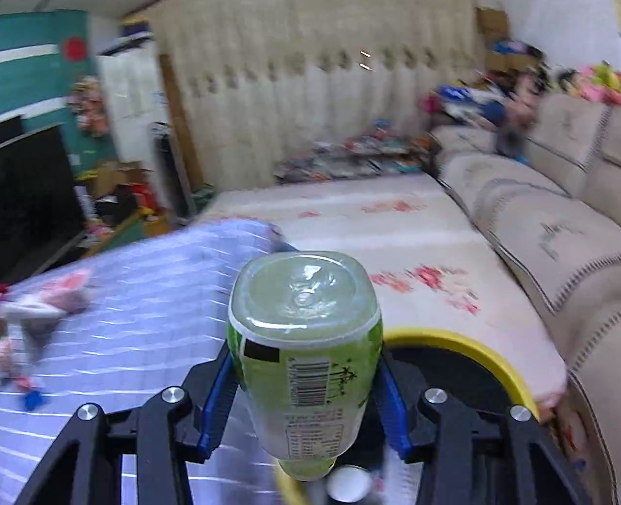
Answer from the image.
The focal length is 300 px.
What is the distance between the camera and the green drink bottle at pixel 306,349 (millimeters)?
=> Roughly 82 mm.
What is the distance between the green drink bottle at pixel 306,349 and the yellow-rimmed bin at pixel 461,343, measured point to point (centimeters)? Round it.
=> Looks like 25 cm.
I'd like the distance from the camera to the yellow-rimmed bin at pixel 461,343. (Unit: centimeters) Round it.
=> 27 cm or so.
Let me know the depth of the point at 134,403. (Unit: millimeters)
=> It's about 203 mm away.
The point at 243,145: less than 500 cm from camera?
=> yes
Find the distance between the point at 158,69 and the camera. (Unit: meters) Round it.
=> About 1.97 m.
